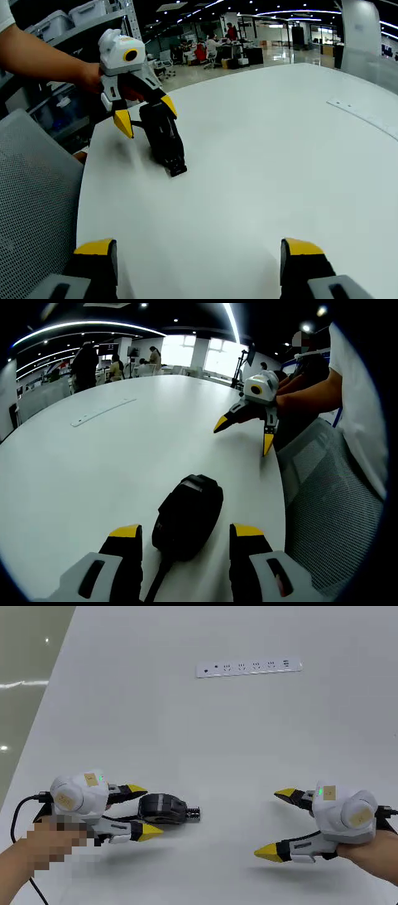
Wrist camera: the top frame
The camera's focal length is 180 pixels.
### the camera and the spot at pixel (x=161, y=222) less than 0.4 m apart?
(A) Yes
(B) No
A

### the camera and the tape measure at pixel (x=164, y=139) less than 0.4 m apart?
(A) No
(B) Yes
B

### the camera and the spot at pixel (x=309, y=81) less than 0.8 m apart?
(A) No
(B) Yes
B

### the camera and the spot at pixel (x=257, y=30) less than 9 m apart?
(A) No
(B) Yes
B

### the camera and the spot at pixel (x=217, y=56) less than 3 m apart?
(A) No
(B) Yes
A

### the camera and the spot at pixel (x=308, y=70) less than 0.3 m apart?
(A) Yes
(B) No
B

